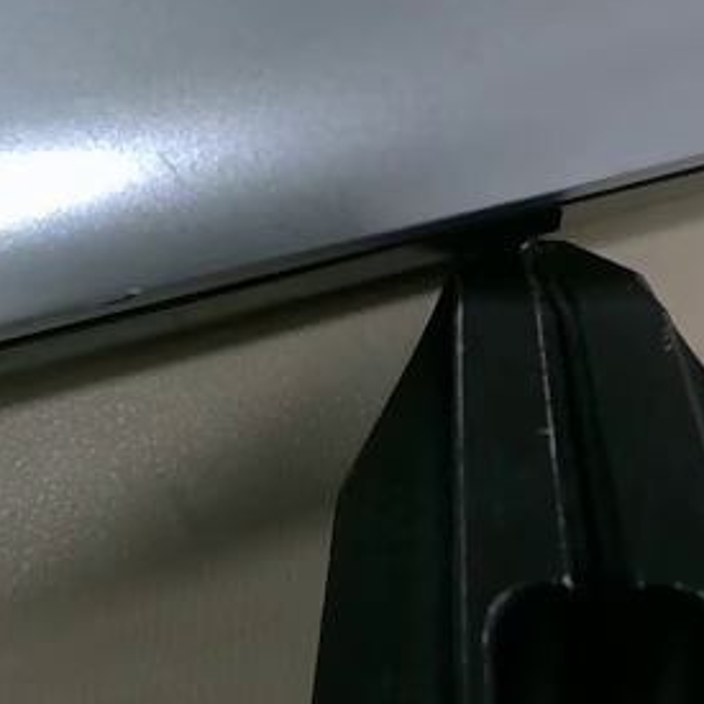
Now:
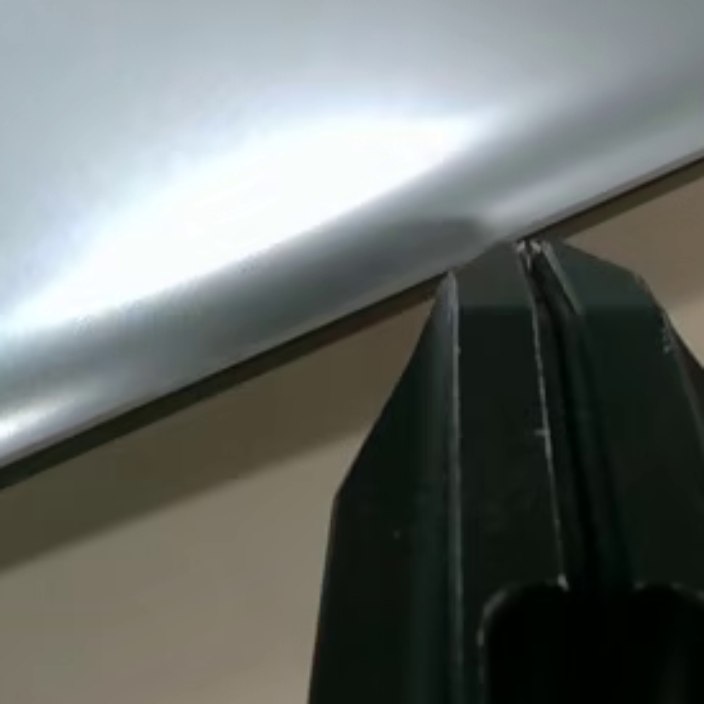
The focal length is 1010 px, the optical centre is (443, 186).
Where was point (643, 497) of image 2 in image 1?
on the gripper
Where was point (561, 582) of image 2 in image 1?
on the gripper
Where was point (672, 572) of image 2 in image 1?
on the gripper
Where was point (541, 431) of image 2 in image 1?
on the gripper
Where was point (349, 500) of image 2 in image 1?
on the gripper
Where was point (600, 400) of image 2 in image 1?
on the gripper
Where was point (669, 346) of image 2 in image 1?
on the gripper
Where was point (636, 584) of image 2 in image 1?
on the gripper
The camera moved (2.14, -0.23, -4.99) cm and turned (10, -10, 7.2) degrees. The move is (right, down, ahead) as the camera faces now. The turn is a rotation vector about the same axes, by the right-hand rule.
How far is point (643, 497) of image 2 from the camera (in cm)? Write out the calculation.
Match in image 1: it moves with the camera, so can't triangulate
Depth by eye ≈ 6.3 cm
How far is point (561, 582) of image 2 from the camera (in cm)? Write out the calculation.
Match in image 1: it moves with the camera, so can't triangulate
Depth by eye ≈ 5.8 cm
